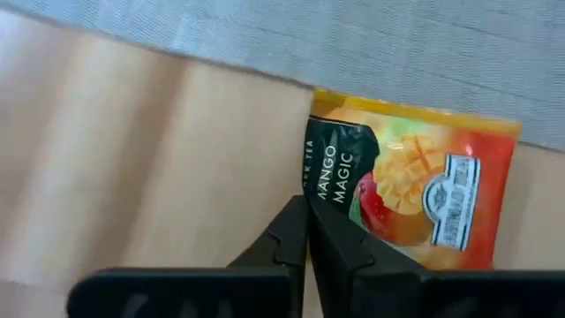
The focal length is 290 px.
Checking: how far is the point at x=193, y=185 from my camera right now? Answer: 10.3cm.
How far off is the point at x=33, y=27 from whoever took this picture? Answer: 10.9cm.
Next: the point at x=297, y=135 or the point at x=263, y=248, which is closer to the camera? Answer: The point at x=263, y=248.
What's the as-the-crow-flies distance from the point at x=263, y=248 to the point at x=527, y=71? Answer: 12.3cm.
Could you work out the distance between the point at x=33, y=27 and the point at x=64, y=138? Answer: 4.6cm.
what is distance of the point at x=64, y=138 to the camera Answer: 10.5cm.
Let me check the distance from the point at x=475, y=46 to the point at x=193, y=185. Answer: 12.1cm.
